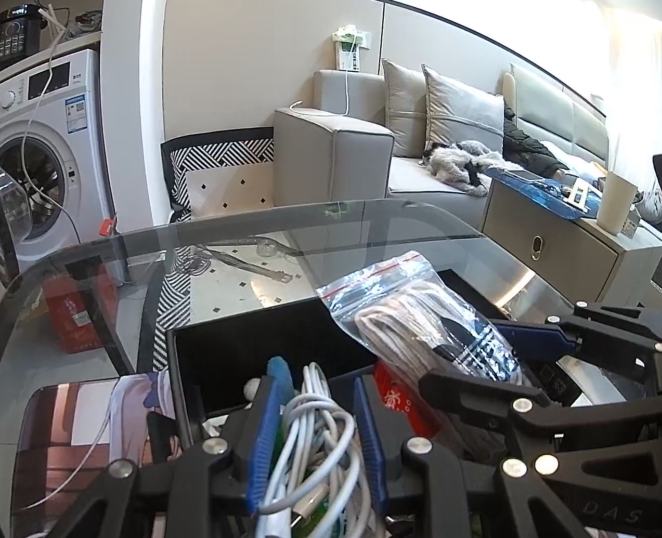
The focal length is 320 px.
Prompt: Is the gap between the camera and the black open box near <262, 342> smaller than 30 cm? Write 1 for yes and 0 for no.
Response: 1

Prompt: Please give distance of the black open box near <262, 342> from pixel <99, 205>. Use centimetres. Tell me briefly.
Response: That's roughly 95.9 cm.

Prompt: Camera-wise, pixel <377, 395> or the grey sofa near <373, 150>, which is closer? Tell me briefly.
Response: Should be pixel <377, 395>.

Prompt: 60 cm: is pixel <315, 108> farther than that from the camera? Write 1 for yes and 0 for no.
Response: 1

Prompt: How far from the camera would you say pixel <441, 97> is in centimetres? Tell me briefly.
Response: Depth: 117.2 cm.

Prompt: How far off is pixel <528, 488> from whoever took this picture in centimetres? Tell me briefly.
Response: About 5.3 cm.

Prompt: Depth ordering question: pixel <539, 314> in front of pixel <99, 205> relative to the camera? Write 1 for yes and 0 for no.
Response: 1

